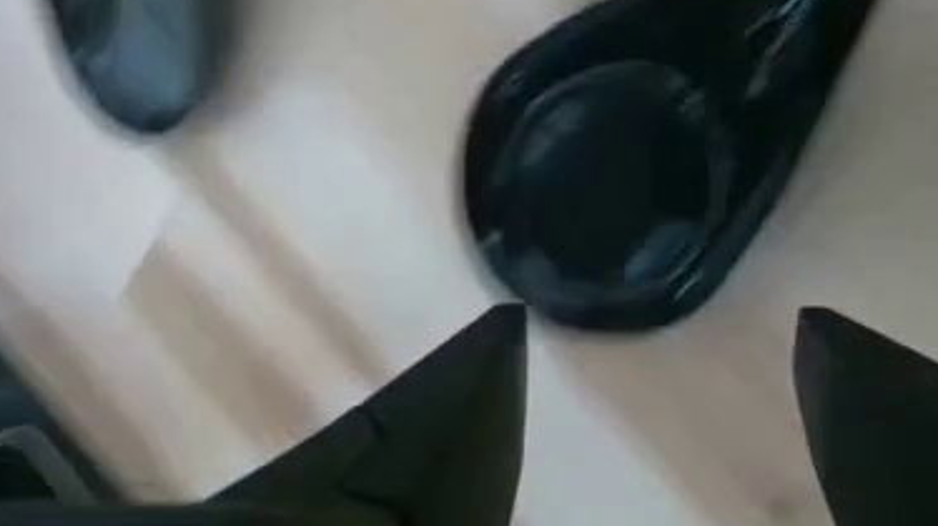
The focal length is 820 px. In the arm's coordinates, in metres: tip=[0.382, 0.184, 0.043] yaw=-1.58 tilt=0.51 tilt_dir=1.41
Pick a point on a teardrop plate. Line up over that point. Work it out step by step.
Teardrop plate: at (645, 156)
Going straight down, the gripper lands at: (723, 281)
Gap right in the picture ≈ -0.013 m
Gap up in the picture ≈ 0.020 m
Picture right, in the arm's axes = (cos(yaw), sin(yaw)) = (cos(-1.58), sin(-1.58)) = (-0.009, -1.000)
Picture up, in the arm's axes = (-sin(yaw), cos(yaw)) = (1.000, -0.009)
Move = gap right × picture right + gap up × picture up = -0.013 × (-0.009, -1.000) + 0.020 × (1.000, -0.009) = (0.020, 0.013) m
Goal = tip + move = (0.382, 0.184) + (0.020, 0.013) = (0.402, 0.197) m
Length of the move = √(0.020² + 0.013²) = 0.024 m
Lined up to begin with (within 0.02 m)? 0.024 ≥ 0.02, so no
